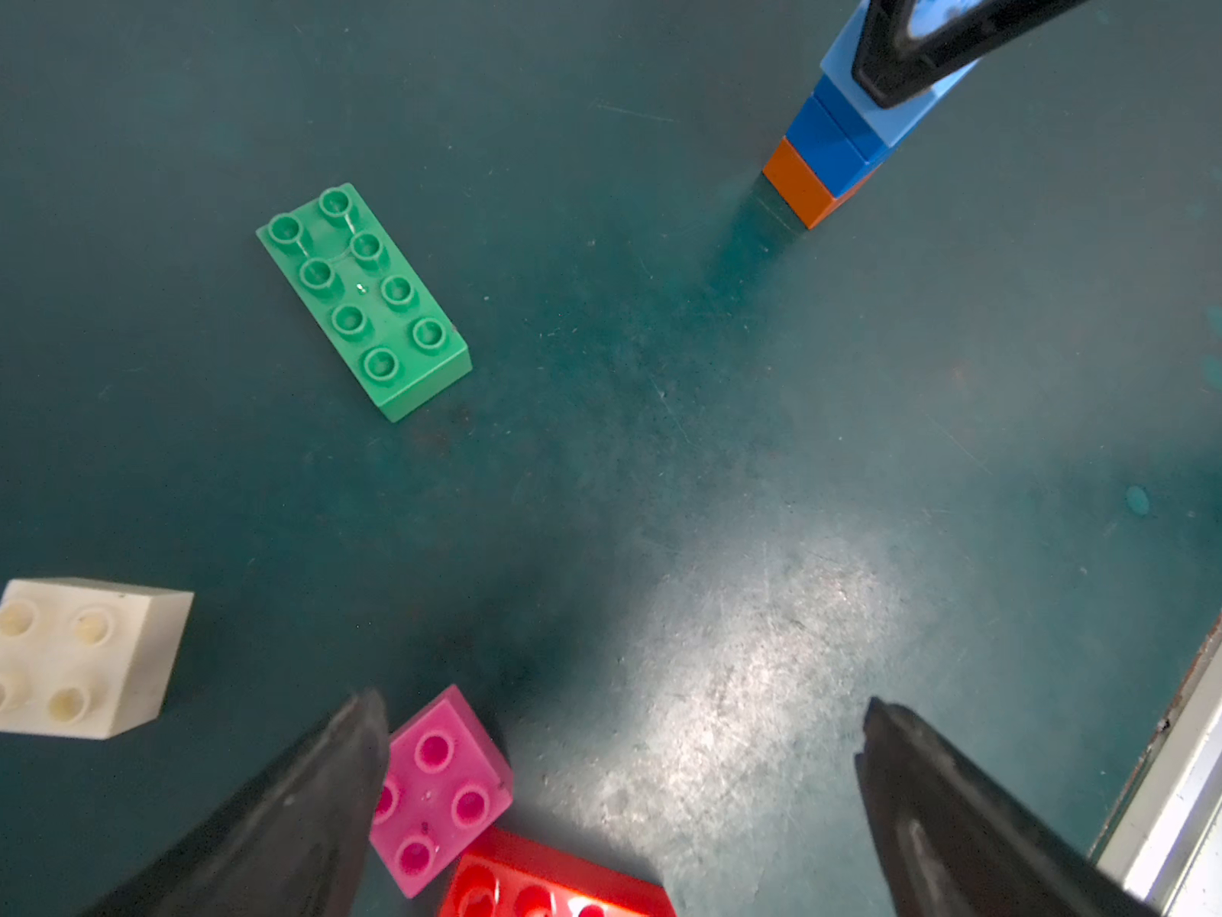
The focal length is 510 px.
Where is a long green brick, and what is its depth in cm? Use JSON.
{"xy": [400, 345], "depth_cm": 15.4}
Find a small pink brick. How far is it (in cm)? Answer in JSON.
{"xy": [451, 781], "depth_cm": 13.2}
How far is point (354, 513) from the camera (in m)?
0.157
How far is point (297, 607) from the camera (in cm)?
14.9
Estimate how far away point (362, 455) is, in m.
0.160
